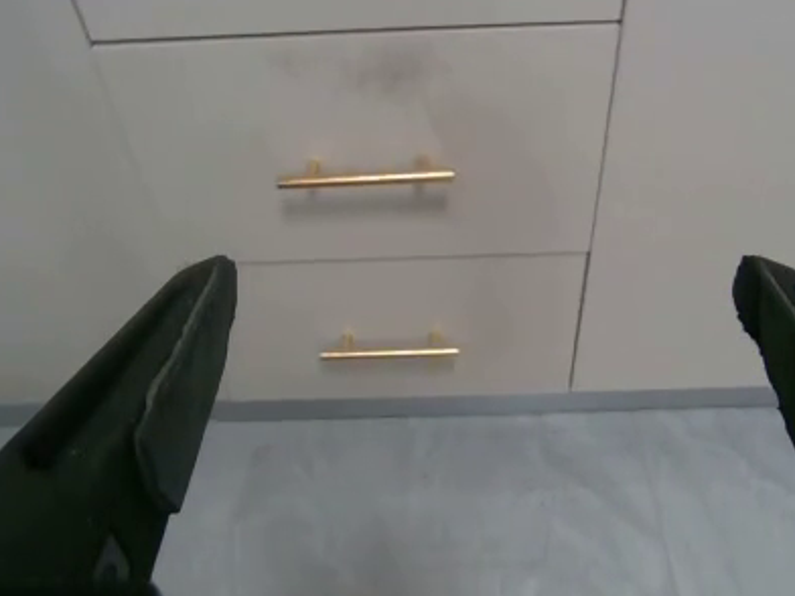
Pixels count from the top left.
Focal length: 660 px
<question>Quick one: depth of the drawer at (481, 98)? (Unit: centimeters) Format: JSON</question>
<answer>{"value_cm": 51.3}</answer>
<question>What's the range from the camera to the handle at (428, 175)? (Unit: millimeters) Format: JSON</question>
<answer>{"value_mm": 554}</answer>
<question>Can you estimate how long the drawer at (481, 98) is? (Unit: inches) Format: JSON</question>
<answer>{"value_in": 15.2}</answer>
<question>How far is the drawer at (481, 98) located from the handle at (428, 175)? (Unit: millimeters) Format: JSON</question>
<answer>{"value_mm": 79}</answer>
